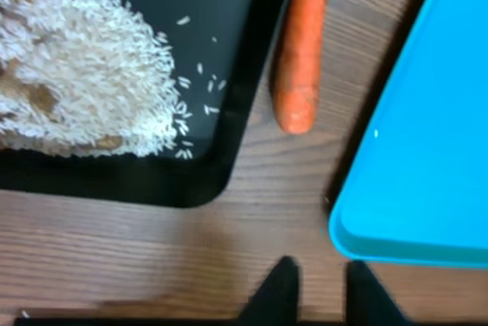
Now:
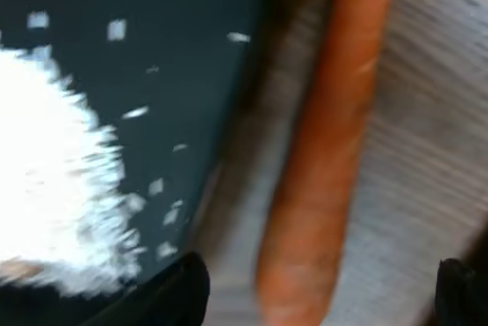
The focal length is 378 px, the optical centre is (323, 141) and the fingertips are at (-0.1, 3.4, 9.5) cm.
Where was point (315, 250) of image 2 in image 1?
[311, 78]
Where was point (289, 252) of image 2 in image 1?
[298, 80]
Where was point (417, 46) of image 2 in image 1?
out of view
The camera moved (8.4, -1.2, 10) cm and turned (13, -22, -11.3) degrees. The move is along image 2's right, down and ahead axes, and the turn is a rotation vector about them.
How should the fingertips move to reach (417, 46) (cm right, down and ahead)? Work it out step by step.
Same point in image 1: out of view, so can't triangulate
Depth by eye ~ 11.9 cm
Right of the camera = (x - centre x) * depth / focal length = (417 - 323) * 11.9 / 378 = 3.0 cm
Down from the camera = (y - centre y) * depth / focal length = (46 - 141) * 11.9 / 378 = -3.0 cm
From the fingertips = (right, down, depth) - fingertips = (3.0, -3.0, 11.9) - (-0.1, 3.4, 9.5) = (3.1, -6.4, 2.4) cm
Between the fingers? no
